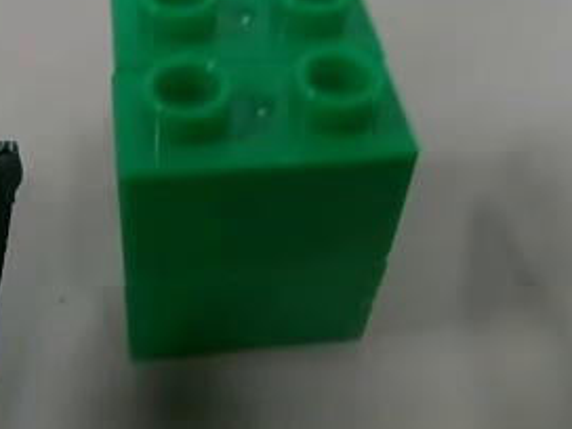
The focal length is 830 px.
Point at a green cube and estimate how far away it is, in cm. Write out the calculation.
Position in the image: (268, 150)
Edges: (119, 166), (414, 145)
Apparent size = √((414 - 119)² + (166 - 145)²) = 296 px
Actual size ≈ 3.1 cm
Depth = focal length × actual size / apparent size = 830 × 3.1 / 296 = 8.7 cm
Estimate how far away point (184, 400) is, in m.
0.11
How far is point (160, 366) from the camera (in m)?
0.11
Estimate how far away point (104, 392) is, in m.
0.11
